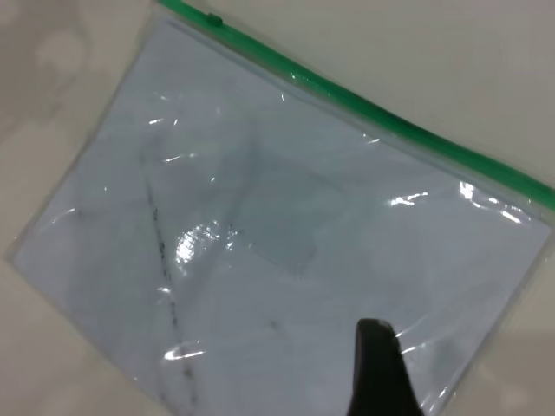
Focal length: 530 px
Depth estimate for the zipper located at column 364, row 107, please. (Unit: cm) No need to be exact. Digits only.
35
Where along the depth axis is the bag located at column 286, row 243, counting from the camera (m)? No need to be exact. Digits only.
0.34
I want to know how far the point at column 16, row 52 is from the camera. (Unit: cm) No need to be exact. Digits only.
45
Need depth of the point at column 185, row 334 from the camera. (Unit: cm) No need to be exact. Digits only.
34
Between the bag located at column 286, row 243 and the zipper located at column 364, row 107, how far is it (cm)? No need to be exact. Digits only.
10
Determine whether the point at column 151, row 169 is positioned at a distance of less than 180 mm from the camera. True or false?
False
